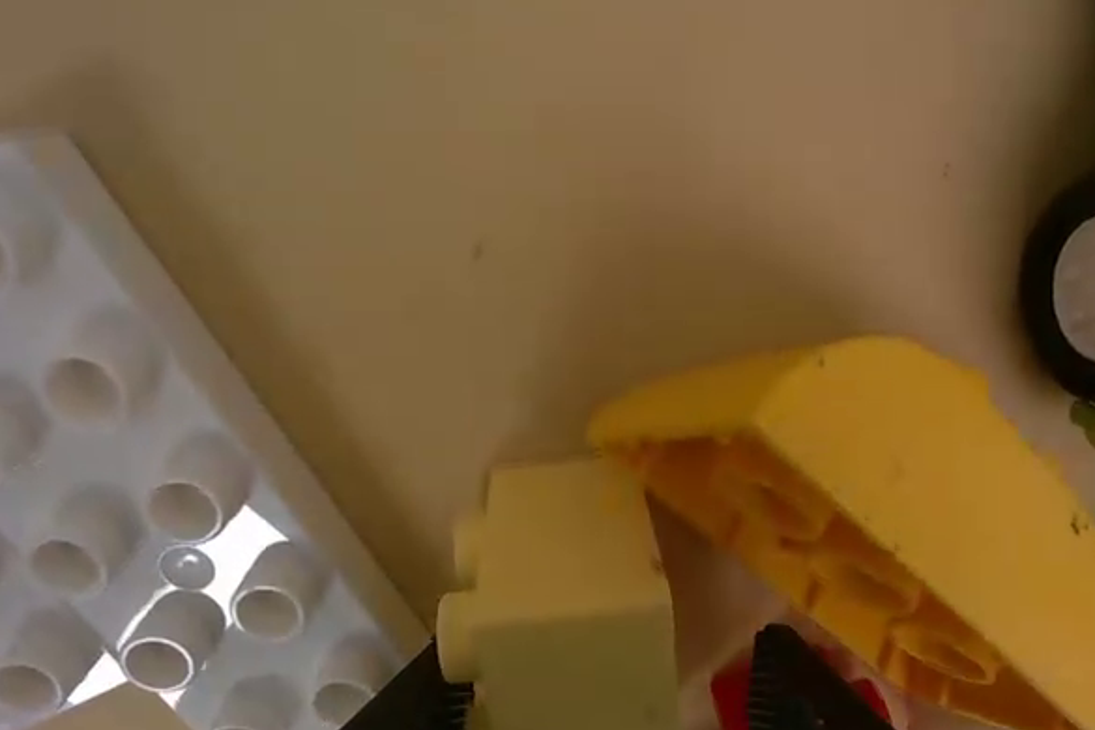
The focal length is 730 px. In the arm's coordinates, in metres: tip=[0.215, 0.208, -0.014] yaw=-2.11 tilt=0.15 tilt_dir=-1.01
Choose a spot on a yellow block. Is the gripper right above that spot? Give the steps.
Yellow block: at (560, 633)
Spot straight below the gripper: (615, 672)
Error right in the picture ≈ -0.006 m
Error up in the picture ≈ 0.021 m
Picture right, in the arm's axes = (cos(yaw), sin(yaw)) = (cos(-2.11), sin(-2.11)) = (-0.513, -0.858)
Picture up, in the arm's axes = (-sin(yaw), cos(yaw)) = (0.858, -0.513)
Move = error right × picture right + error up × picture up = -0.006 × (-0.513, -0.858) + 0.021 × (0.858, -0.513) = (0.021, -0.006) m
Target = tip + move = (0.215, 0.208) + (0.021, -0.006) = (0.236, 0.202) m
Length of the move = √(0.021² + (-0.006)²) = 0.022 m
Lined up (within 0.02 m)? 0.022 ≥ 0.02, so no
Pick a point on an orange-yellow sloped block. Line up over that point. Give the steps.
Orange-yellow sloped block: at (854, 467)
Spot straight below the gripper: (615, 672)
Error right in the picture ≈ 0.021 m
Error up in the picture ≈ 0.036 m
Picture right, in the arm's axes = (cos(yaw), sin(yaw)) = (cos(-2.11), sin(-2.11)) = (-0.513, -0.858)
Picture up, in the arm's axes = (-sin(yaw), cos(yaw)) = (0.858, -0.513)
Move = error right × picture right + error up × picture up = 0.021 × (-0.513, -0.858) + 0.036 × (0.858, -0.513) = (0.020, -0.036) m
Target = tip + move = (0.215, 0.208) + (0.020, -0.036) = (0.235, 0.172) m
Length of the move = √(0.020² + (-0.036)²) = 0.041 m
Already lined up (within 0.02 m)? 0.041 ≥ 0.02, so no
